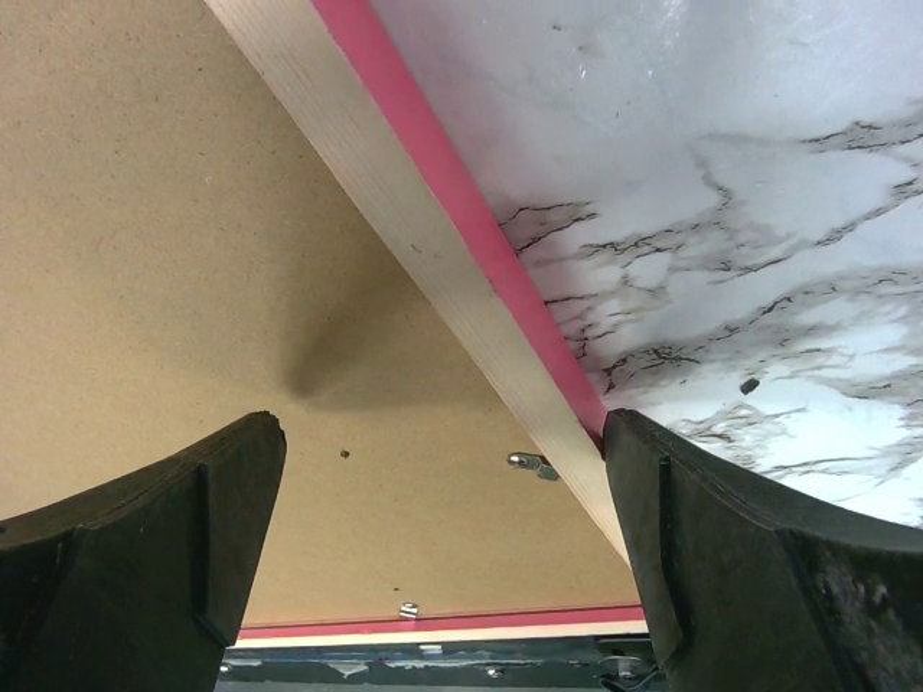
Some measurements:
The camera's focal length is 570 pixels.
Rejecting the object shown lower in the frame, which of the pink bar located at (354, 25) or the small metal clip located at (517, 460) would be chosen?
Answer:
The pink bar.
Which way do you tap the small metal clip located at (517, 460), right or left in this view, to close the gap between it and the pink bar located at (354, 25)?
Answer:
Left.
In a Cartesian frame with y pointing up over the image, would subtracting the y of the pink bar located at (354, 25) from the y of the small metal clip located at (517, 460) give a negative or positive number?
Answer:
Negative.
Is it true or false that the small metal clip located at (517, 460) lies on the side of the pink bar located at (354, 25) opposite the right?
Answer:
False.
